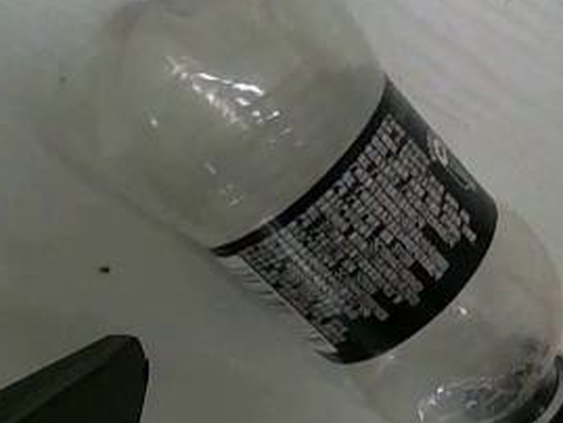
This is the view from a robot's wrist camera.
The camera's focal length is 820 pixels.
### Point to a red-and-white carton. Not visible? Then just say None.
None

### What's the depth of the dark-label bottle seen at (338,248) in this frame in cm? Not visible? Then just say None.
Its depth is about 16.6cm.

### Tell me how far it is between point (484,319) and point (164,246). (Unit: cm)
The distance is about 8.9cm.

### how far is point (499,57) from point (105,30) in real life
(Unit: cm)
Approximately 9.8cm.

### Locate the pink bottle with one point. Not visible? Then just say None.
None

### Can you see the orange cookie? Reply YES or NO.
NO

